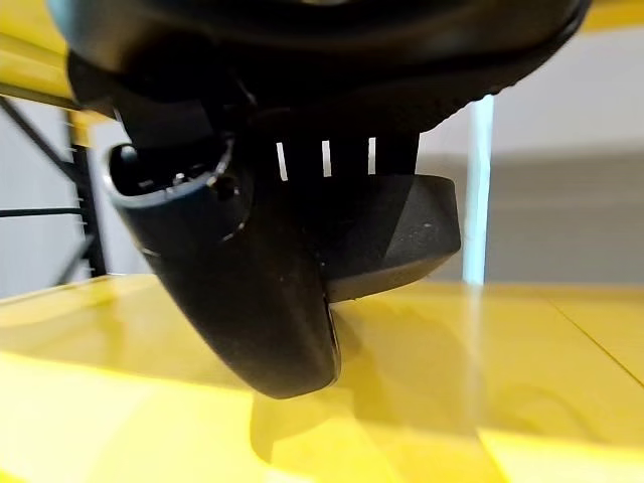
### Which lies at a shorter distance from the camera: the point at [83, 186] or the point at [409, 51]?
the point at [409, 51]

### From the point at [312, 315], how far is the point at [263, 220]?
around 2.8 centimeters

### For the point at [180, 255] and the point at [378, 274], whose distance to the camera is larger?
the point at [378, 274]

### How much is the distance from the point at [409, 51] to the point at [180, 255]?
around 5.1 centimeters

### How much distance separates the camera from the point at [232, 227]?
around 5.7 centimeters

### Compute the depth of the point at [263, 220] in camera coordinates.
around 6.1 centimeters

